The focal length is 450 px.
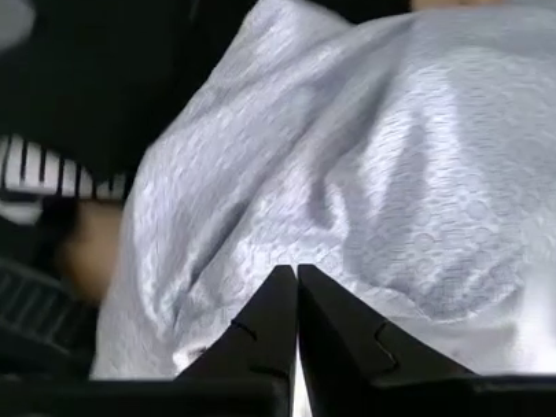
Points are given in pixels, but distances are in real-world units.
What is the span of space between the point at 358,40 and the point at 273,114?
53 mm

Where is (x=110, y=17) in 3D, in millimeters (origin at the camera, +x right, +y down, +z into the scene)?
(-89, -101, 229)

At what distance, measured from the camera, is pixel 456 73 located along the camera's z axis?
0.19 meters

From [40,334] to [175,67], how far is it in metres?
0.15

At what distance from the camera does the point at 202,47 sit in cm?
24.2

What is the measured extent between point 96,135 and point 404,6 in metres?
0.18

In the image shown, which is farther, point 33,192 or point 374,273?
point 33,192

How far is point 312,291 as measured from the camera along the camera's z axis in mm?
87

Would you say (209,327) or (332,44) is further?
(332,44)

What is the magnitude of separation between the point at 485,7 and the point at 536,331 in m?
0.14

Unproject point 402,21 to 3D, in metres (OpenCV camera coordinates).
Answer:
(0.056, -0.085, 0.203)

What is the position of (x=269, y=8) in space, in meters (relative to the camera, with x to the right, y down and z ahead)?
(-0.004, -0.099, 0.218)

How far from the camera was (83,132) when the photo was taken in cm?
20.9

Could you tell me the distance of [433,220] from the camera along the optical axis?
172mm

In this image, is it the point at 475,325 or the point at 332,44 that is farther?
the point at 332,44

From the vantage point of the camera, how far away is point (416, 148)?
0.18m

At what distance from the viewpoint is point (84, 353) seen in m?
0.21

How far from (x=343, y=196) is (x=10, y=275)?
173mm

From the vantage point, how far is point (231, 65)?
0.22 meters

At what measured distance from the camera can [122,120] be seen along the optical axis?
22.0 cm

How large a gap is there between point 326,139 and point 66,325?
152 mm
